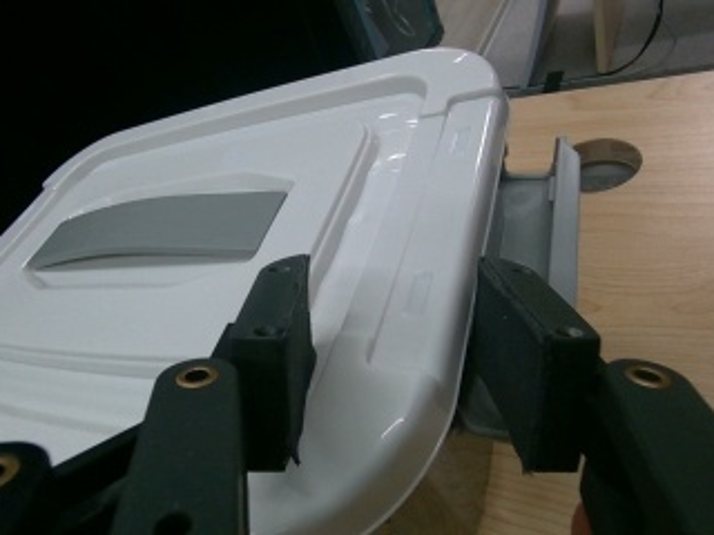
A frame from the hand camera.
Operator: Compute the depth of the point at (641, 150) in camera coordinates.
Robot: ~11.2 inches
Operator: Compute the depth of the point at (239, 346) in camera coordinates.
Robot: ~2.8 inches
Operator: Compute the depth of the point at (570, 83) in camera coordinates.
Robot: ~57.2 inches
